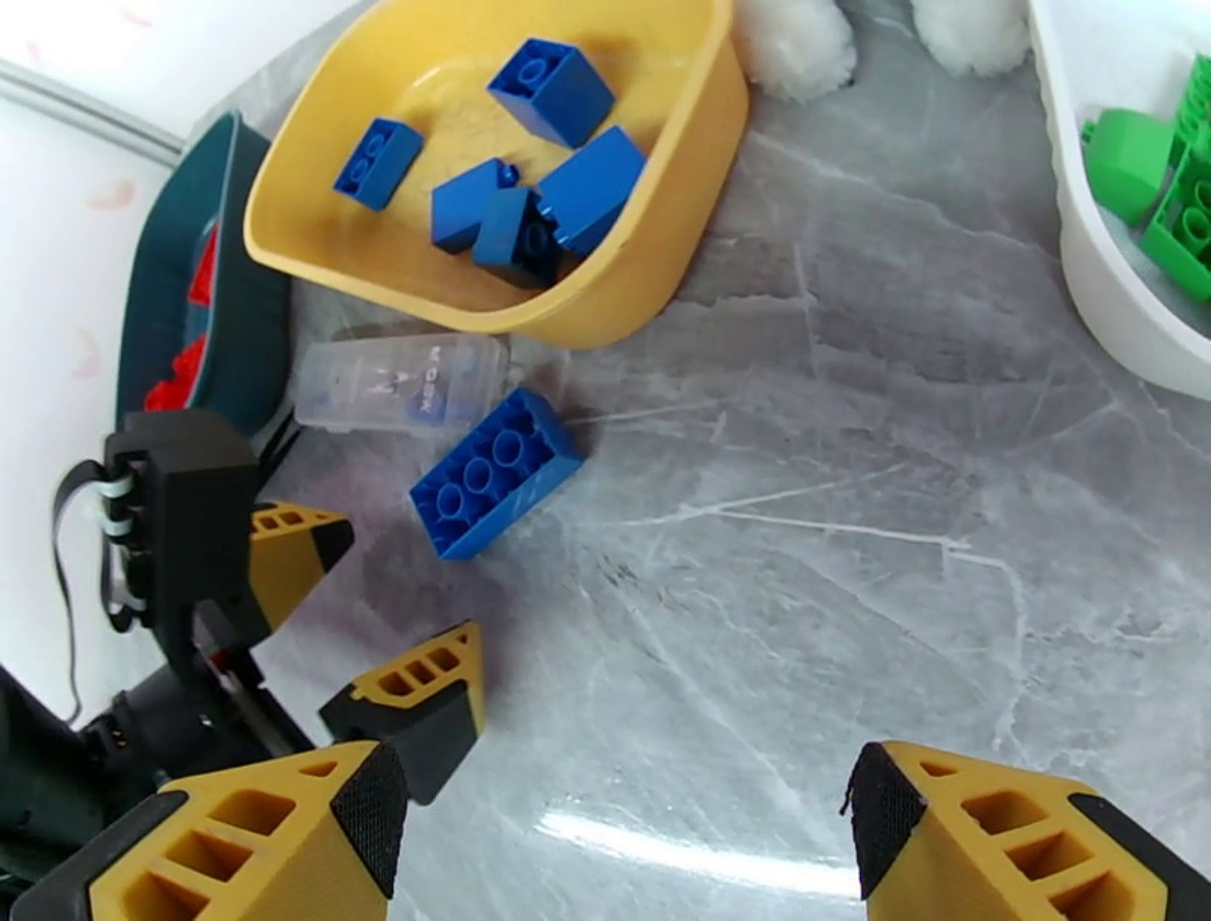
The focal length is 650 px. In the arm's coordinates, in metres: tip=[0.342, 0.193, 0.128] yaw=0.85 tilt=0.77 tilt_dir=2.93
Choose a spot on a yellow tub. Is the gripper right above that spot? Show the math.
Yellow tub: pixel (668, 265)
Going straight down, the gripper lands at: (785, 672)
Error right in the picture ~ -0.026 m
Error up in the picture ~ 0.131 m
Picture right, in the arm's axes = (cos(yaw), sin(yaw)) = (cos(0.85), sin(0.85)) = (0.660, 0.751)
Picture up, in the arm's axes = (-sin(yaw), cos(yaw)) = (-0.751, 0.660)
Move = error right * picture right + error up * picture up = -0.026 * (0.660, 0.751) + 0.131 * (-0.751, 0.660) = (-0.116, 0.067) m
New position = tip + move = (0.342, 0.193) + (-0.116, 0.067) = (0.226, 0.260) m
Distance to move = sqrt((-0.116)**2 + 0.067**2) = 0.134 m
Lined up (within 0.02 m)? 0.134 >= 0.02, so no
